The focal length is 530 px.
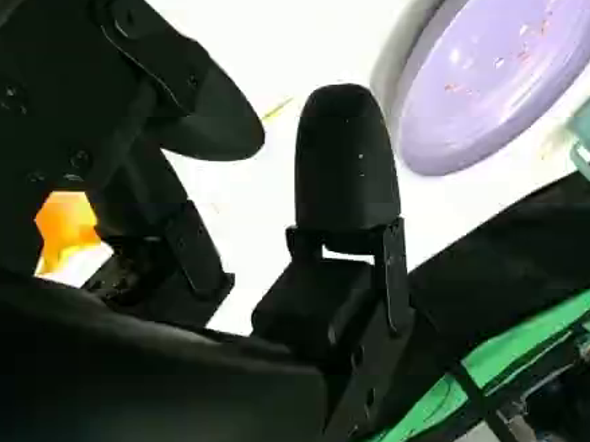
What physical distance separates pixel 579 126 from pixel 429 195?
187 mm

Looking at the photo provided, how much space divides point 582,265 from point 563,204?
5.06 inches

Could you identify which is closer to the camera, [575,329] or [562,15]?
[562,15]

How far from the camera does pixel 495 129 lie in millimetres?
420

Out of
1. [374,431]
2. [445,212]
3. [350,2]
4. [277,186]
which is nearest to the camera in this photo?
[350,2]

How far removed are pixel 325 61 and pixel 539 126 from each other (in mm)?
304

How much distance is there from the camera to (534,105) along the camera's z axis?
41.6cm

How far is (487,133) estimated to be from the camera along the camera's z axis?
0.42 metres

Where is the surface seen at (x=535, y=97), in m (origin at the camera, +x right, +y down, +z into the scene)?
(0.193, -0.099, 0.413)

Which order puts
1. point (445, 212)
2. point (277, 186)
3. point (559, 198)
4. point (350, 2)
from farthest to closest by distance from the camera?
point (559, 198) → point (445, 212) → point (277, 186) → point (350, 2)

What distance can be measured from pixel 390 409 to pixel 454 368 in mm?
122

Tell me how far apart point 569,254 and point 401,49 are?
73.1 centimetres

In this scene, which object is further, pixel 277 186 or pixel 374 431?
pixel 374 431

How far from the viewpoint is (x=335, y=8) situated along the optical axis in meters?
0.27

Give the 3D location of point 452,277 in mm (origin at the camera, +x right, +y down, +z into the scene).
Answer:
(281, 101, 919)

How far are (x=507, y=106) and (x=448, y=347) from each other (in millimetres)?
528

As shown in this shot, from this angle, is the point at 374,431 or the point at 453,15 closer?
the point at 453,15

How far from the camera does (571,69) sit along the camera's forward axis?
0.40 m

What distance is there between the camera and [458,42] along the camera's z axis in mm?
334

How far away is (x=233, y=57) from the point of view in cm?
25.9

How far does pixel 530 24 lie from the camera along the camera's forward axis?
1.167 ft

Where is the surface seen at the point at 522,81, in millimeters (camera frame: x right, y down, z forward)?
(175, -108, 398)

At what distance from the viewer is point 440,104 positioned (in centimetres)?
36.5
